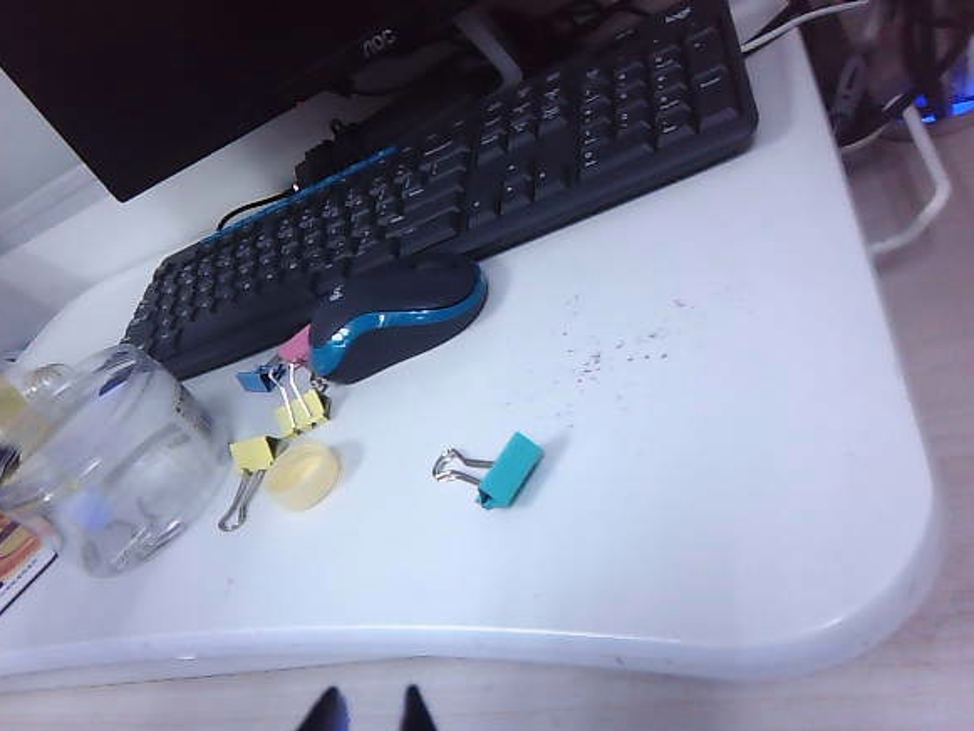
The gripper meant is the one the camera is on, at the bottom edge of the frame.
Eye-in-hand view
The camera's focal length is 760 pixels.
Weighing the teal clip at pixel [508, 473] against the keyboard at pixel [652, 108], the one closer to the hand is the teal clip.
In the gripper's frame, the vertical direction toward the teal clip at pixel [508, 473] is down.
